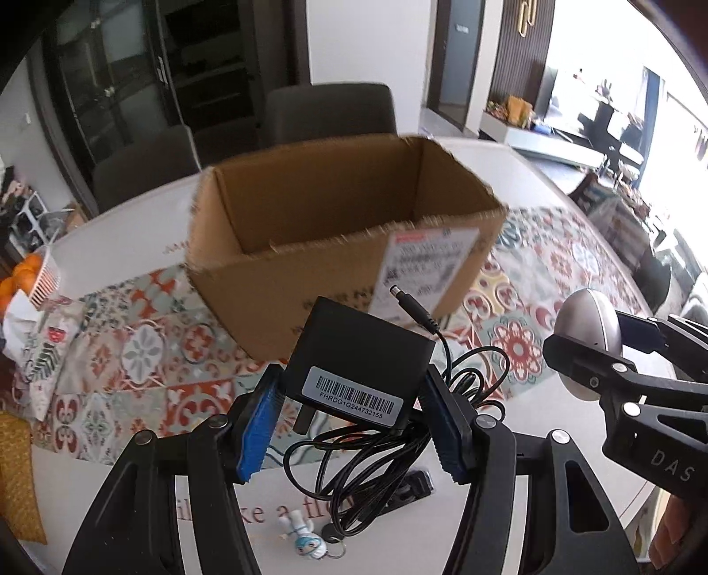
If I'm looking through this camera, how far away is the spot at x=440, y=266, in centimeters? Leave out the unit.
21
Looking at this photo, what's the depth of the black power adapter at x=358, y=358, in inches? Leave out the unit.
4
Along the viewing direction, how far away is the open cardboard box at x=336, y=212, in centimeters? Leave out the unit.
31
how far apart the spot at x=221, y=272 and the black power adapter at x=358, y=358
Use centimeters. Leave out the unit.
10
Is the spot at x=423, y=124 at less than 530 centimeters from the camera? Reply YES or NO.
YES.
